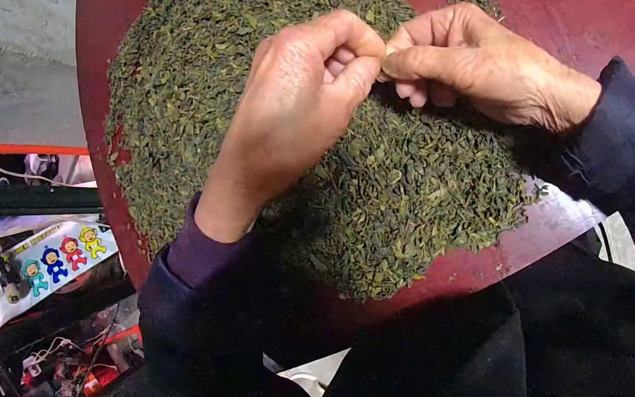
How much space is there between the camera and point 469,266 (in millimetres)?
254

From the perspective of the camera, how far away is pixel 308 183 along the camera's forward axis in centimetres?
26.8

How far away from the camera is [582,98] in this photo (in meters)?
0.139

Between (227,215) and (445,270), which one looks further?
(445,270)

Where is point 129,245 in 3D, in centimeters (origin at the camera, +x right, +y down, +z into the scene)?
(-25.4, 5.9, 38.9)

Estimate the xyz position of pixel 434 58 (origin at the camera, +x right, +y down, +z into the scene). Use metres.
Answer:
(0.063, -0.081, 0.170)

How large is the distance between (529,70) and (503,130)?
0.320ft

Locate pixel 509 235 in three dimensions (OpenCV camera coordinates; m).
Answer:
(0.156, 0.032, 0.239)

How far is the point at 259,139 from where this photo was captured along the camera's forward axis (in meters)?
0.160

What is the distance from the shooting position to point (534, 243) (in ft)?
0.761

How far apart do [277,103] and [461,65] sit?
102mm

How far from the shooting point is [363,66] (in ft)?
0.622

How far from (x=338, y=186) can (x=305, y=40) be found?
5.22 inches

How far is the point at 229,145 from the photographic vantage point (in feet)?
0.542

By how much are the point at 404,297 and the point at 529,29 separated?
0.869 ft

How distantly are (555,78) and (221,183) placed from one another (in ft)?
0.624

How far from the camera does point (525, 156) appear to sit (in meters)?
0.230

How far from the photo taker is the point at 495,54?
14.9 cm

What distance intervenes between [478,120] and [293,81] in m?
0.159
